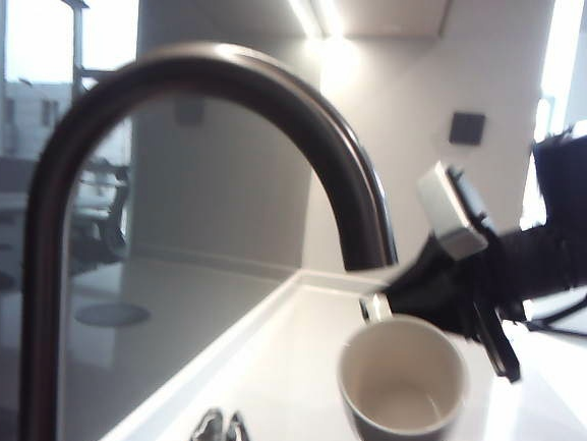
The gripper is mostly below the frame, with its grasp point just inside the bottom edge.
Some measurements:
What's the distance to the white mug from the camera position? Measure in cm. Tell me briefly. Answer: Depth: 34.8cm.
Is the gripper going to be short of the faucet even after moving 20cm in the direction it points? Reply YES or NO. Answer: NO
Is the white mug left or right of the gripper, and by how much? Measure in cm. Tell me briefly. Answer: 10.7cm right to line up with the white mug.
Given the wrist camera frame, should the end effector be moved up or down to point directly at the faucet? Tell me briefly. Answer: Up.
